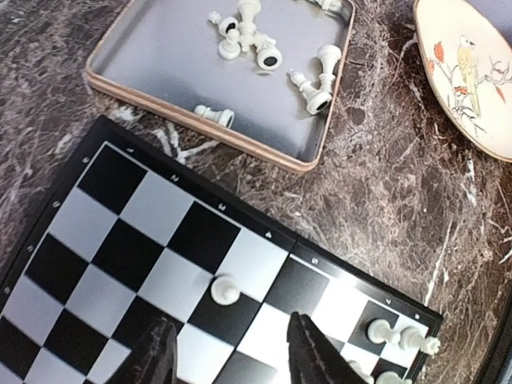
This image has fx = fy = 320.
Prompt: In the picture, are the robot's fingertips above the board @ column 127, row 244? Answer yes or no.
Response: No.

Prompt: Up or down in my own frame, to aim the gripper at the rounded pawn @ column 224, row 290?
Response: Down.

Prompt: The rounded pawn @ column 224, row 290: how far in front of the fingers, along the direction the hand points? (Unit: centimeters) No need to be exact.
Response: 6 cm.

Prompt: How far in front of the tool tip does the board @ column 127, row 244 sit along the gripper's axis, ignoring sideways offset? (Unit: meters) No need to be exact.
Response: 0.07 m.

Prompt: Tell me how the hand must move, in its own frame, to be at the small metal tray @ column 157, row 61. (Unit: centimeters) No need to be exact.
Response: 5 cm left; 6 cm up; 16 cm forward.

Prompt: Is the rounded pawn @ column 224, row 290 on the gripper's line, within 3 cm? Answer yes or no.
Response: No.

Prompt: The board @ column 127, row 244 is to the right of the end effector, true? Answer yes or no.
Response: No.

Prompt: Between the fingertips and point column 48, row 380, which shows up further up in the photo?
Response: The fingertips.

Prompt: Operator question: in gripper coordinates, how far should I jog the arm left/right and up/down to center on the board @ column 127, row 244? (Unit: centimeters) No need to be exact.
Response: 6 cm left; 2 cm down.

